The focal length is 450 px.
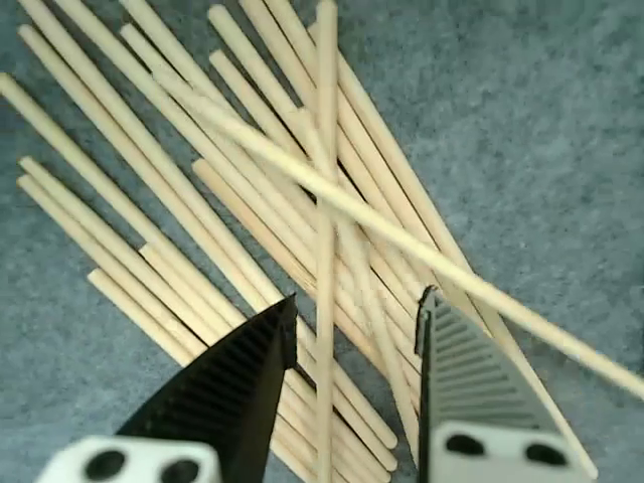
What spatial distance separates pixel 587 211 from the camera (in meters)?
0.143

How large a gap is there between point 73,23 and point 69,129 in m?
0.030

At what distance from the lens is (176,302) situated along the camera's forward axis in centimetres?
15.4

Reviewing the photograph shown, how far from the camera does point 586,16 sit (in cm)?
12.3

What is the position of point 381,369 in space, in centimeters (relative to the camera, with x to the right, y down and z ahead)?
(2.2, 4.6, 16.4)

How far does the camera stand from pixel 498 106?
132mm

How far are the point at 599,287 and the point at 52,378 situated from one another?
0.653ft

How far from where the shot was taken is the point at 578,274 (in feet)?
0.494

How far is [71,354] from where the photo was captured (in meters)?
0.169

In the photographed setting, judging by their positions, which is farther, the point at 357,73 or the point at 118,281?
the point at 118,281

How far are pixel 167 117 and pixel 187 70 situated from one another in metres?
0.015

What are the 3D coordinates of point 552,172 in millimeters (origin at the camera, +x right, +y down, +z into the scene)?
(70, -21, 139)

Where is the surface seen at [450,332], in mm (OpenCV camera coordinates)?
(30, 21, 104)

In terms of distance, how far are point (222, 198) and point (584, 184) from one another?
0.365ft

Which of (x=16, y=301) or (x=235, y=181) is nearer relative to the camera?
(x=235, y=181)

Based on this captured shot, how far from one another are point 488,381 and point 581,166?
0.084 m

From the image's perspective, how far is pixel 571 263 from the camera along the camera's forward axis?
0.490 ft

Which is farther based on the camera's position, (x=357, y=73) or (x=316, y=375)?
(x=316, y=375)

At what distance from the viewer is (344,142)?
13.7cm

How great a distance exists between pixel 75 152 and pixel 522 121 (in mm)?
134

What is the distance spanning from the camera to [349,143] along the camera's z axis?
0.448 ft
